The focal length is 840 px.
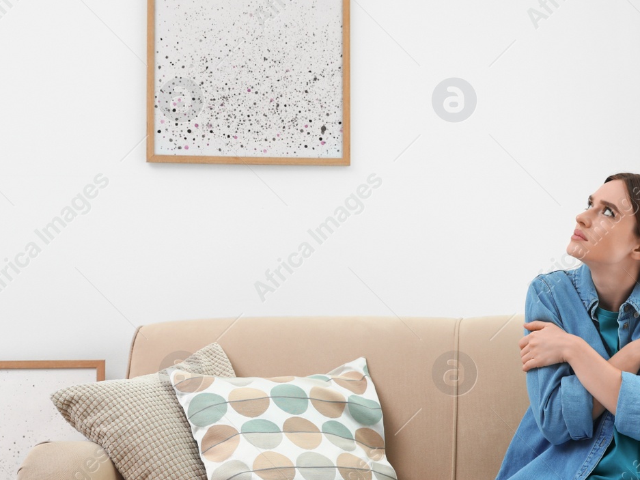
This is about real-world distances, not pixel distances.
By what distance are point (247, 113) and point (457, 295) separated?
830 millimetres

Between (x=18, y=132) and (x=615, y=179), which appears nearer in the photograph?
(x=615, y=179)

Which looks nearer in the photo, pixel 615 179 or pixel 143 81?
pixel 615 179

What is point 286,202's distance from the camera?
98.8 inches

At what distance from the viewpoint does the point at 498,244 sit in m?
2.55

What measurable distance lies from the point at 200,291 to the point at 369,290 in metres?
0.50

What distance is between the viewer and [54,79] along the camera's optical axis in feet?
8.14

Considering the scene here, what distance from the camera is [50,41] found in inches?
97.9

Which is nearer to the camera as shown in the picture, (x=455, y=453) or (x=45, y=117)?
(x=455, y=453)

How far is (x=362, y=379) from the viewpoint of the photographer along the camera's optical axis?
2007mm

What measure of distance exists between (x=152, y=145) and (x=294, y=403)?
96cm

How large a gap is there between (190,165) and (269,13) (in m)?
0.51

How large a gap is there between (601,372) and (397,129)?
3.89ft

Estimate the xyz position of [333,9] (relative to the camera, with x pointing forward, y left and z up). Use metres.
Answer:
(2.53, -0.04, 0.69)

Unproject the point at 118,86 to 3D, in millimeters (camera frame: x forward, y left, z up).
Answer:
(2489, 597, 455)

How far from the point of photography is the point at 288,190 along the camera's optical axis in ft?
8.24

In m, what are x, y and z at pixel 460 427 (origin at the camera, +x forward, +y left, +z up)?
(1.97, -0.33, -0.44)

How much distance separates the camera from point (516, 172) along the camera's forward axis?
2.57m

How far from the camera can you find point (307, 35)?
8.27 ft

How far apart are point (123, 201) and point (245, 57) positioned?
0.56 meters

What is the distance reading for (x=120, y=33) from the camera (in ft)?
8.19
